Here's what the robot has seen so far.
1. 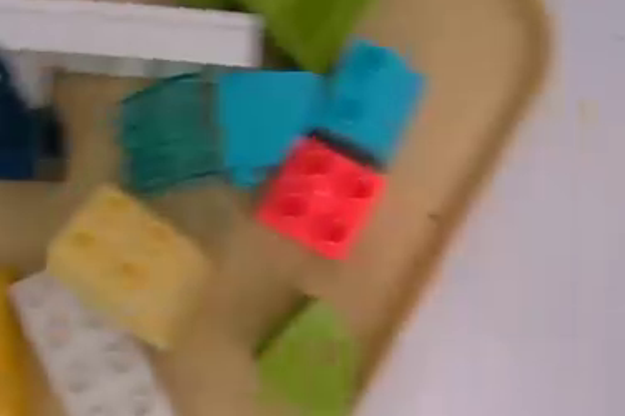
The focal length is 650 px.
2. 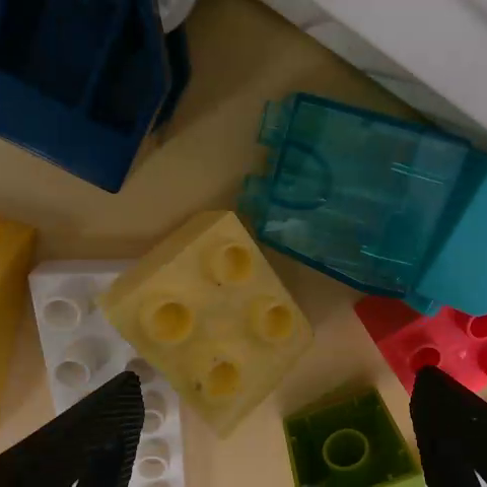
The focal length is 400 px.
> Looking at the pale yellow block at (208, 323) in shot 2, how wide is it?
About 4.4 cm
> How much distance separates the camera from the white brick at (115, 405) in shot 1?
About 22.7 cm
